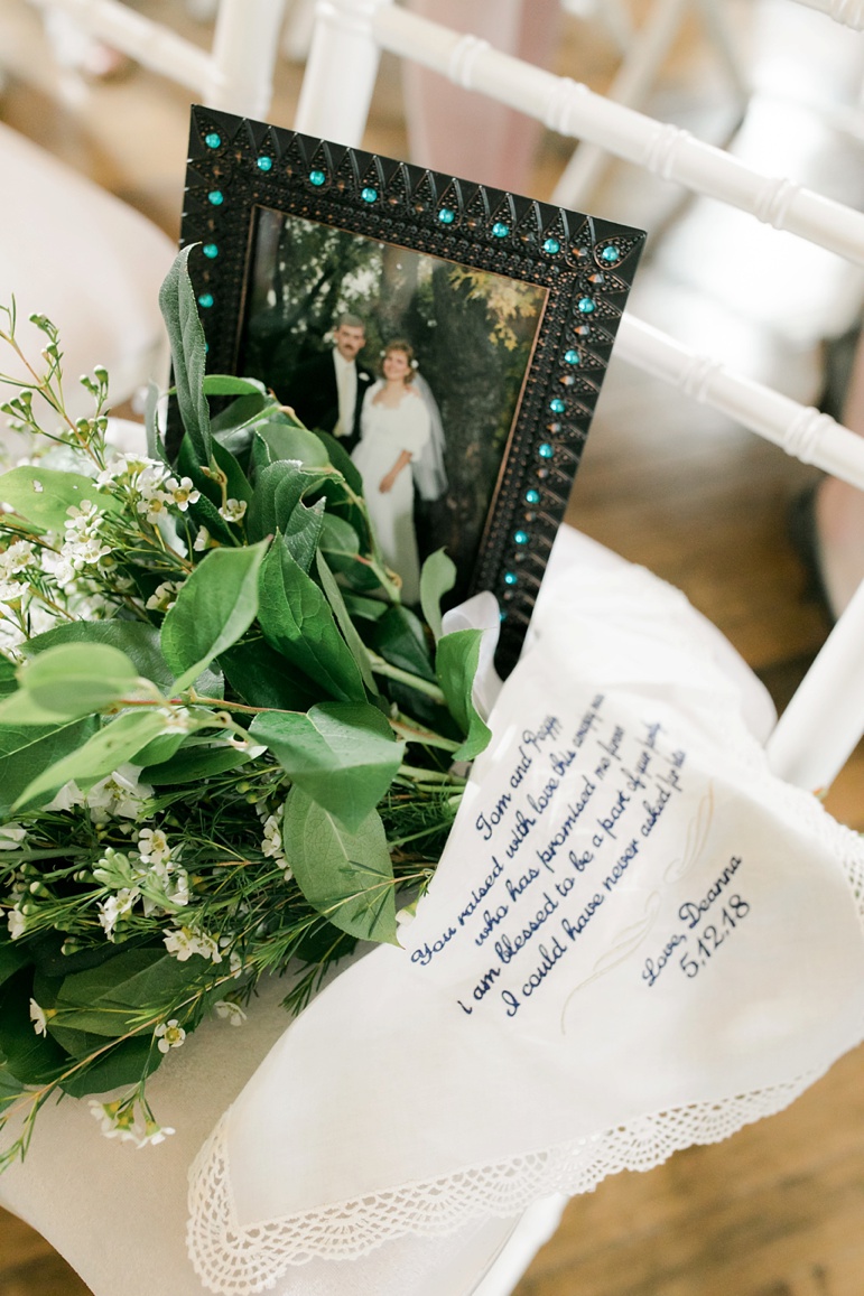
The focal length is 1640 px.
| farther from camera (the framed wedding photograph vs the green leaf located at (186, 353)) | framed wedding photograph |
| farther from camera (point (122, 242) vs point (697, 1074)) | point (122, 242) |
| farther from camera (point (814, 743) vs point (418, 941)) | point (814, 743) |
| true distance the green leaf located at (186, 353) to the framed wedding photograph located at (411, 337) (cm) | 12.4 |
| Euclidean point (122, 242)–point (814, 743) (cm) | 44.0 |
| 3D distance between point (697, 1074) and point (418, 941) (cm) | 11.6 |
